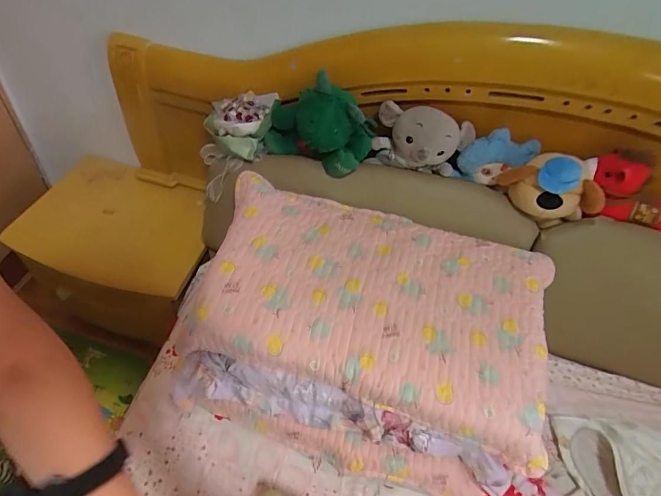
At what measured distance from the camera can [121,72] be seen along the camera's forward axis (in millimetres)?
1046

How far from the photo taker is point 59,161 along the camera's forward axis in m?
1.385

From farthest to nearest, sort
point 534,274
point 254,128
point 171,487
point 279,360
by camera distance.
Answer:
point 254,128
point 534,274
point 171,487
point 279,360

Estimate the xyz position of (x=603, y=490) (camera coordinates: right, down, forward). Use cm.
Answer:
(53.6, 48.1, 85.2)

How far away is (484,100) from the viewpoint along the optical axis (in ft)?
2.911

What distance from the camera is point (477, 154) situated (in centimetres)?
91.8

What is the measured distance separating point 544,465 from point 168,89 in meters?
1.160

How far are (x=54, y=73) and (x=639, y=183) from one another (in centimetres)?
157.2

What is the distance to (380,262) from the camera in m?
0.811

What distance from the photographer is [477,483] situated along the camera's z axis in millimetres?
799

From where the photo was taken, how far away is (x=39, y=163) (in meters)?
1.398

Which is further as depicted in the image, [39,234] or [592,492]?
[39,234]

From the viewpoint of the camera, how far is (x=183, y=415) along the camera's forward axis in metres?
0.836

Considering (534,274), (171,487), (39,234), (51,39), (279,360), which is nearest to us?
(279,360)

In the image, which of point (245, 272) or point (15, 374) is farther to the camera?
point (245, 272)

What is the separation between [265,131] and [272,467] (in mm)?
742

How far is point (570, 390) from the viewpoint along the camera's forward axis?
100.4 cm

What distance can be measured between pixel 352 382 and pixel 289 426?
205 millimetres

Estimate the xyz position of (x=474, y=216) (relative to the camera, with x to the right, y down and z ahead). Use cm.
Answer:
(33.6, -7.3, 98.5)

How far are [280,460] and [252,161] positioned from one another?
67.6 cm

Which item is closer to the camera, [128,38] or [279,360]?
[279,360]

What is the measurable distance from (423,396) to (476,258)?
326 mm

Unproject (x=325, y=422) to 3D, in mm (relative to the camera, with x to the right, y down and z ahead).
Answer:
(-13, 340, 786)
